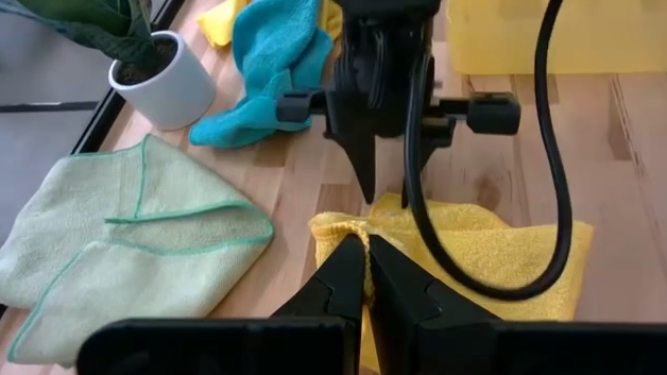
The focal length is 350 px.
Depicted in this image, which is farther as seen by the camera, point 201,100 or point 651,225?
point 201,100

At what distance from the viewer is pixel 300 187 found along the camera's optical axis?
0.354 meters

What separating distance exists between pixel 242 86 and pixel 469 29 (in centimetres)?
28.5

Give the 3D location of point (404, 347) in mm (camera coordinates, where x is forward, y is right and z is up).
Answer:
(65, 14, -31)

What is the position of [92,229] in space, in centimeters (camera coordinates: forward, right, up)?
(37.6, -26.3, -4.7)

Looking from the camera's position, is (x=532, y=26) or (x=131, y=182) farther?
(x=131, y=182)

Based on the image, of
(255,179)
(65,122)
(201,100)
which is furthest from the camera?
(65,122)

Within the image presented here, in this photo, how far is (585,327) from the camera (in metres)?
0.035

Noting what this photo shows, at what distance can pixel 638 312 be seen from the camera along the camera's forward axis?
0.753 ft

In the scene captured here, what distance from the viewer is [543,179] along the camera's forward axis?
0.293 meters

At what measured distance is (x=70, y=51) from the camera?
2662 millimetres

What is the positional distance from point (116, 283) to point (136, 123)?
25.0 cm

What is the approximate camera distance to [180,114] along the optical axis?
0.433 m

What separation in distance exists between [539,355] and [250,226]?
1.040 feet

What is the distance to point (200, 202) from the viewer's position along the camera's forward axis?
14.37 inches

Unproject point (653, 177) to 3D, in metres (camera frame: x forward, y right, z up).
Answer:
(0.271, 0.257, 0.008)

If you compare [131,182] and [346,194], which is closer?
[346,194]

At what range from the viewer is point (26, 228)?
39.0 cm

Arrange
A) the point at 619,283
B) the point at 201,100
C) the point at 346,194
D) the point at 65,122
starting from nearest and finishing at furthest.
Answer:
the point at 619,283
the point at 346,194
the point at 201,100
the point at 65,122

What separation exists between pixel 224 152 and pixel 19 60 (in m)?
3.510

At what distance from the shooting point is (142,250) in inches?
13.45

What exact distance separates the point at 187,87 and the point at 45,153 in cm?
229.5

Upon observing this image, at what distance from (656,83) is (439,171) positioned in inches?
8.45
